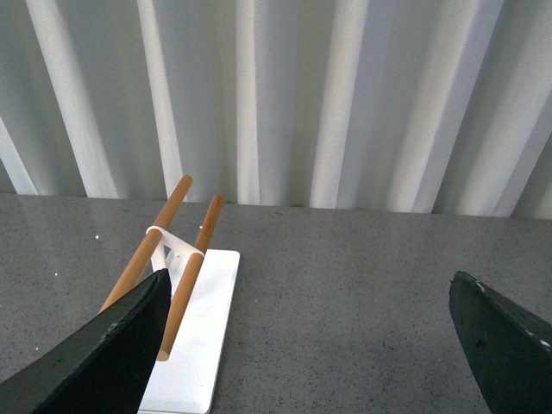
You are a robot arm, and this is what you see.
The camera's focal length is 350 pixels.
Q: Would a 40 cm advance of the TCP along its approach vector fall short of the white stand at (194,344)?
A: no
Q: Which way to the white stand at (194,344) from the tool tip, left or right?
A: left
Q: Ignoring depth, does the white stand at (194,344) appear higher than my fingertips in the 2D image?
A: no
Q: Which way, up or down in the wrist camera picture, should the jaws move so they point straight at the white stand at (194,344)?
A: down
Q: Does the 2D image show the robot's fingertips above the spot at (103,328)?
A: yes
